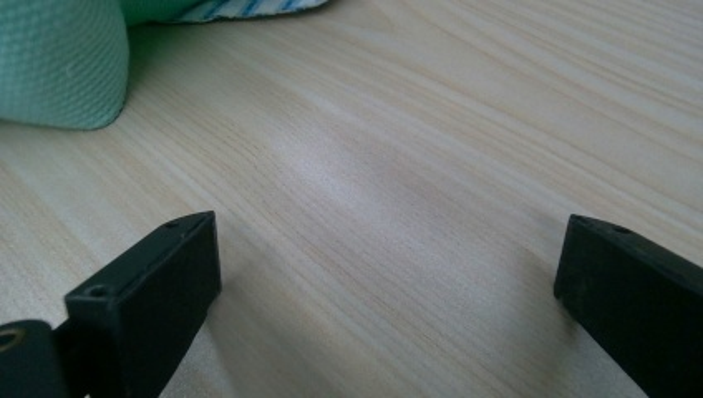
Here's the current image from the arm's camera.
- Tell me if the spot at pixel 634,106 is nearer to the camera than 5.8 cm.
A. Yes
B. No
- B. No
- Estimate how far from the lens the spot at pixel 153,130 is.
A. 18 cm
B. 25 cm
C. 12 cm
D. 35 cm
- C. 12 cm
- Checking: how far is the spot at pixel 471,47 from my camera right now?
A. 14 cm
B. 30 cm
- A. 14 cm
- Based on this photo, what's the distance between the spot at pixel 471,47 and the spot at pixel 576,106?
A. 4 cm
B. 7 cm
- A. 4 cm
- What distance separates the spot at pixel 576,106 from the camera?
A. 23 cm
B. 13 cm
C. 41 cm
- B. 13 cm
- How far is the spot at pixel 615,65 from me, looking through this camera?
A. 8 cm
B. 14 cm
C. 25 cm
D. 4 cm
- B. 14 cm
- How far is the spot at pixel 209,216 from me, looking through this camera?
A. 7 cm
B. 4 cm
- A. 7 cm
